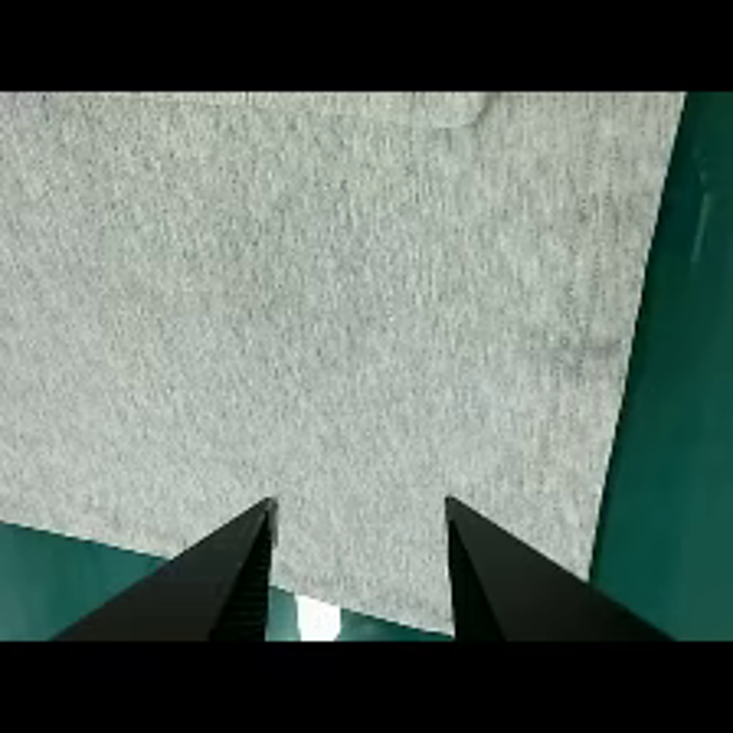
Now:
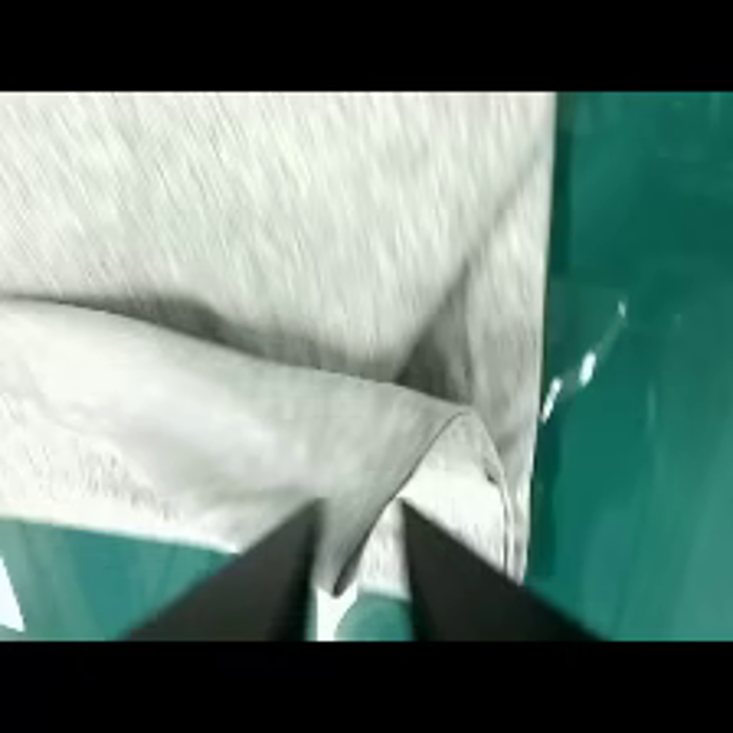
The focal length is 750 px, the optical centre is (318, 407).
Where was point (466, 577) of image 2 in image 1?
on the gripper
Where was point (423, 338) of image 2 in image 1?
moved
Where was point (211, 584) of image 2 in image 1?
on the gripper
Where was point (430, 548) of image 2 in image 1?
on the gripper
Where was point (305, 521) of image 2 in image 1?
on the gripper
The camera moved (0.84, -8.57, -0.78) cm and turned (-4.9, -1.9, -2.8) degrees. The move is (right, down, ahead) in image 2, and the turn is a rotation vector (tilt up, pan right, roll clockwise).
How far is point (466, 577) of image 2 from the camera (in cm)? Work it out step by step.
Match in image 1: it moves with the camera, so can't triangulate
Estimated depth ≈ 12.2 cm
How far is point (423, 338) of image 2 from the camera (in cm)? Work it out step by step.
Match in image 1: it moved, so can't triangulate
Estimated depth ≈ 22.6 cm
